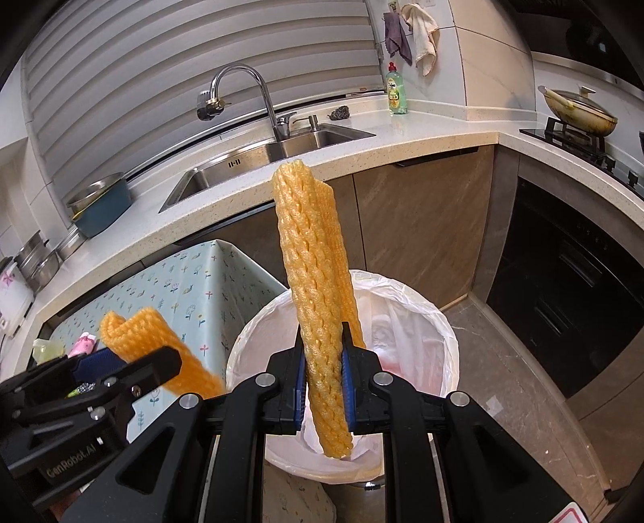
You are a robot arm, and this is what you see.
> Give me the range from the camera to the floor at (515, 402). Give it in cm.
about 64.0 centimetres
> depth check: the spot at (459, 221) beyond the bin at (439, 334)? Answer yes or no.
yes
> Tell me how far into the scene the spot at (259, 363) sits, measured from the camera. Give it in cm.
about 30.0 centimetres
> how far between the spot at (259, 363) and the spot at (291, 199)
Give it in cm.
about 26.7 centimetres
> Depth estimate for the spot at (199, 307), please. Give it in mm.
about 311 millimetres
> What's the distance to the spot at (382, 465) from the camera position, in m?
about 0.152 metres
